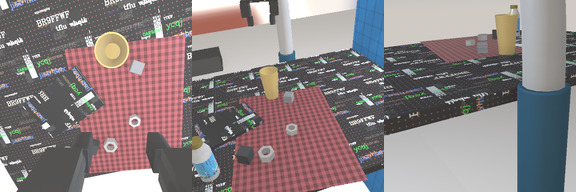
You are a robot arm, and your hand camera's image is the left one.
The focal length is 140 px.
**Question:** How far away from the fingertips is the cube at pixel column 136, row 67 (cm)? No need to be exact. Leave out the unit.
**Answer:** 27

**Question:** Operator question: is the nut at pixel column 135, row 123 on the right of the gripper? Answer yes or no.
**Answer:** yes

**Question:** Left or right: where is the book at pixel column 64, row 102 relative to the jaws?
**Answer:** left

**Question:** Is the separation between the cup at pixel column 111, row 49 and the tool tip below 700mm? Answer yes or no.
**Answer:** yes

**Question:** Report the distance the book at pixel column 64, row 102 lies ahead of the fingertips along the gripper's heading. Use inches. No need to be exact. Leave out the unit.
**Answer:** 11

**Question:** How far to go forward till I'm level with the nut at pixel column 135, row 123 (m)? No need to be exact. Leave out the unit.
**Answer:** 0.28

